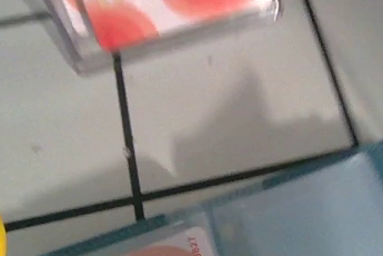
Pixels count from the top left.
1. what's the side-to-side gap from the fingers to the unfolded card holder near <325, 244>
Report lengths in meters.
0.044 meters right to line up with the unfolded card holder near <325, 244>.
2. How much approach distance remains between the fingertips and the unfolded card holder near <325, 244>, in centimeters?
5.7 centimeters.
